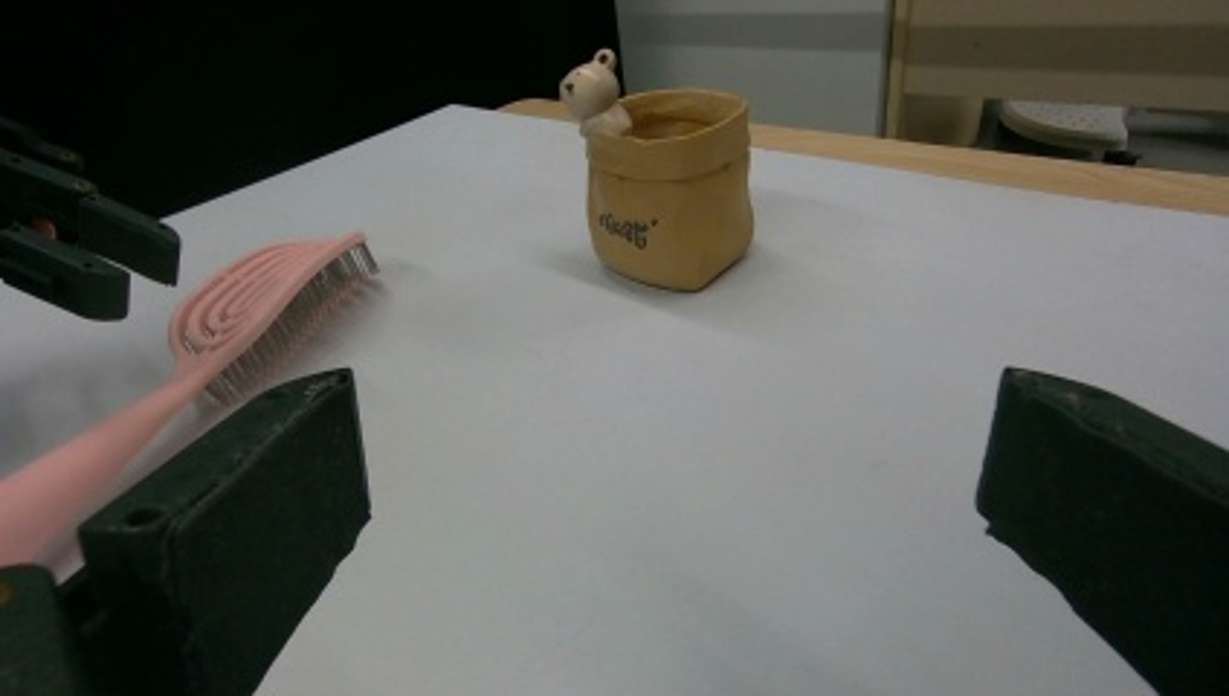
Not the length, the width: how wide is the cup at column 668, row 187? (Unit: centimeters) Around 7.4 cm
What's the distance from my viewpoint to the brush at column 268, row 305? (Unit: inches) Around 11.6 in
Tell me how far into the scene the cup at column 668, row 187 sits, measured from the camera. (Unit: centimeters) Around 27.4 cm
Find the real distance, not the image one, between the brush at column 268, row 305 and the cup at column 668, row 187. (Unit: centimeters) Around 19.3 cm
